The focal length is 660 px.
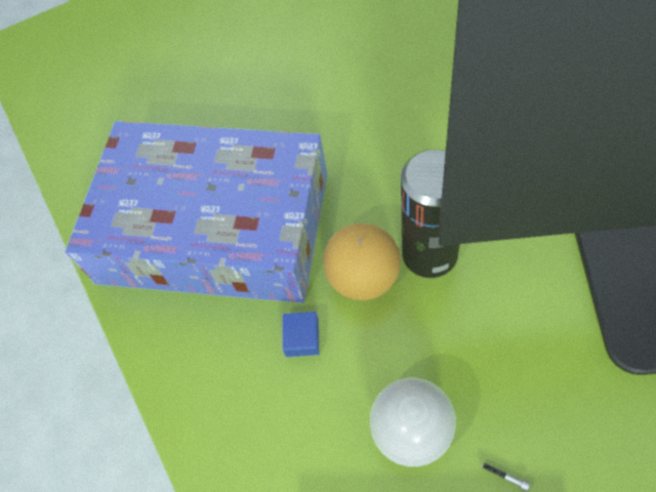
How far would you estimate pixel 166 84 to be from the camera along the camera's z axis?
755mm

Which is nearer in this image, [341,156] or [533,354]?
[533,354]

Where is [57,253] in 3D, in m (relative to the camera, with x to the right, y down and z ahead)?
(-0.557, 0.016, 1.399)

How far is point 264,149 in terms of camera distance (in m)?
0.614

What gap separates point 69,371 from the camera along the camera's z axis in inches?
50.01

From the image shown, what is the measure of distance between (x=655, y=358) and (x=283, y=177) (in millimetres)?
356

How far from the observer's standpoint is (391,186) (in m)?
0.659

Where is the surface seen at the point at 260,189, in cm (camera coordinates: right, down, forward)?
(-6.0, -5.1, 59.3)

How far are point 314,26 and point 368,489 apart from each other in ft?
1.709

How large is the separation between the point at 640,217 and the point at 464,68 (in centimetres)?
22.4

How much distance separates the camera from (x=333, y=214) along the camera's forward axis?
2.132ft

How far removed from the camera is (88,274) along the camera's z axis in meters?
0.620

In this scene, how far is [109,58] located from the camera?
78.3 centimetres

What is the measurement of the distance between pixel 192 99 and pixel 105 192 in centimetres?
18.1

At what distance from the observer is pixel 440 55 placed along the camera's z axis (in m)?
0.736

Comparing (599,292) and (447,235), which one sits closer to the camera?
(447,235)

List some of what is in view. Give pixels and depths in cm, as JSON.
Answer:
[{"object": "ball", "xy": [412, 421], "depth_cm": 48.0}, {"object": "bolt", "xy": [508, 477], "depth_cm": 50.9}, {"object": "box", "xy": [203, 211], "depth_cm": 58.8}, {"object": "block", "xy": [300, 334], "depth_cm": 57.1}]
